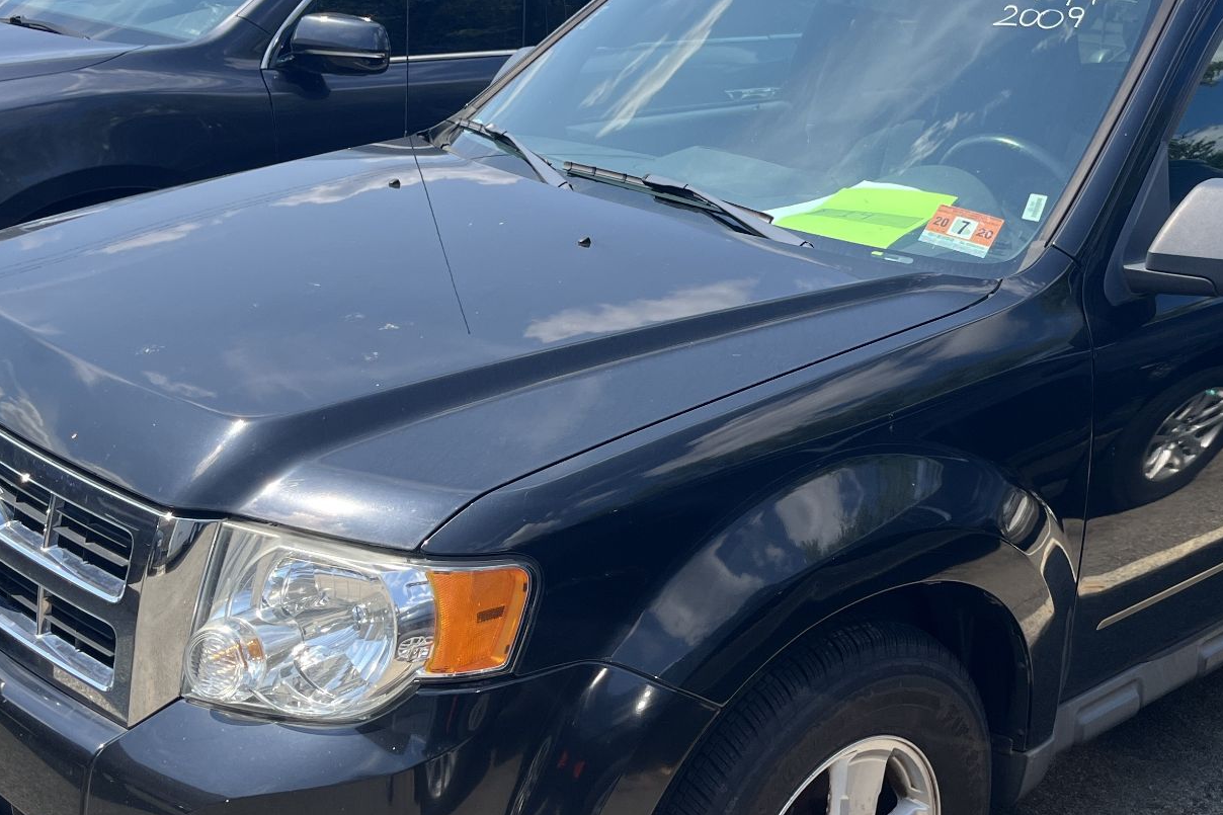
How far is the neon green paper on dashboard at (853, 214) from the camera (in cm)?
297.7
